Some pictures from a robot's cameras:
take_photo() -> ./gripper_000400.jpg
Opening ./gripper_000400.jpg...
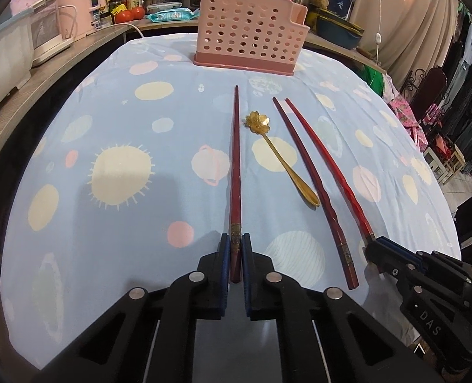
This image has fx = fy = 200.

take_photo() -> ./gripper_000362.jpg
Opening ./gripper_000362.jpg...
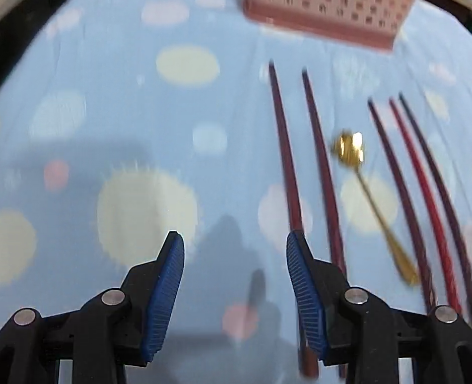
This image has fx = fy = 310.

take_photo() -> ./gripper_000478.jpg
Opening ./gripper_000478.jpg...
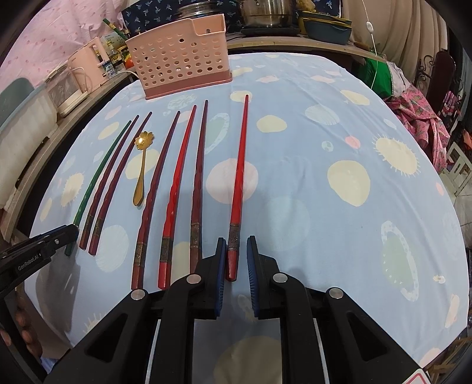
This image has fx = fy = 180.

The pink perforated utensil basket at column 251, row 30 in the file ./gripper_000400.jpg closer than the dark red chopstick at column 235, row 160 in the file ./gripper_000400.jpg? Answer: no
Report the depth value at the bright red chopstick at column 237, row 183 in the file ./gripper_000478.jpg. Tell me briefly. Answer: Roughly 153 millimeters from the viewpoint.
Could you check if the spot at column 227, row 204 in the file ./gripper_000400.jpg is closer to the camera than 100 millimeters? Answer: no
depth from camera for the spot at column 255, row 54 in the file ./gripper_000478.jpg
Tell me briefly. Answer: 417 millimeters or so.
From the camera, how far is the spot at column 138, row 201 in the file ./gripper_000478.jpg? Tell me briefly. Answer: 154 millimeters.
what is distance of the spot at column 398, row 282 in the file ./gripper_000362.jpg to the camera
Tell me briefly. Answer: Looks like 173 millimeters.
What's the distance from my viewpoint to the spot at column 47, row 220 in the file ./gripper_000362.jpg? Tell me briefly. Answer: Depth: 160 millimeters.
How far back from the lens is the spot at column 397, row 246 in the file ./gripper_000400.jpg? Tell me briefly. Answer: About 117 millimeters from the camera.
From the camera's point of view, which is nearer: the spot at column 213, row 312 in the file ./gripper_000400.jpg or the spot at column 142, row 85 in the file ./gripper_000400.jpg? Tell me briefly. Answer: The spot at column 213, row 312 in the file ./gripper_000400.jpg is in front.
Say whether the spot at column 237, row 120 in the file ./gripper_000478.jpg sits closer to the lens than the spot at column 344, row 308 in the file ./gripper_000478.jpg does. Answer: no
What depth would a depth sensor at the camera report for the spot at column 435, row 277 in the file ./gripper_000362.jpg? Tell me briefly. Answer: It's 176 millimeters away.
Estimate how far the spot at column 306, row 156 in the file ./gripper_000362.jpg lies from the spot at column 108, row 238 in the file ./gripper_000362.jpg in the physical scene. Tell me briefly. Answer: Straight line: 139 millimeters.
